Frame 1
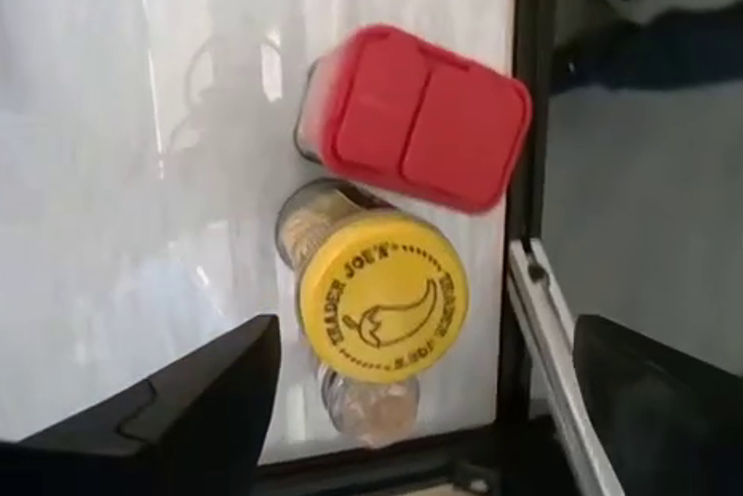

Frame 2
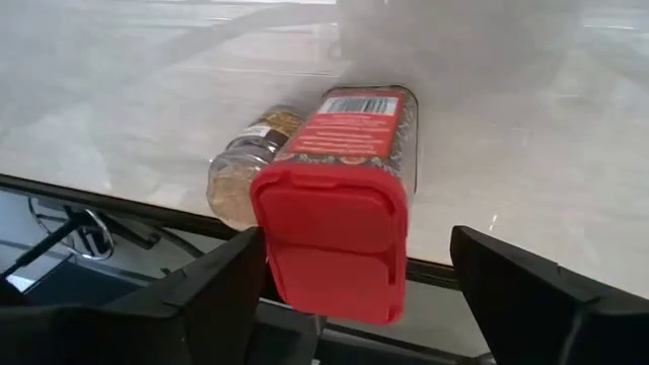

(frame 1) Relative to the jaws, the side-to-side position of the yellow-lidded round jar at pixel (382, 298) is 11 millimeters to the left.
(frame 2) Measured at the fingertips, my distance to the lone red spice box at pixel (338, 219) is 17 millimeters.
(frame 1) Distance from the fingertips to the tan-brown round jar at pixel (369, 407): 110 millimeters.
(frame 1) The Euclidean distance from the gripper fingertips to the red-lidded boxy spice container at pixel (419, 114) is 80 millimeters.
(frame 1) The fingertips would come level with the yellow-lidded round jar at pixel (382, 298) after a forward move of 31 millimeters.
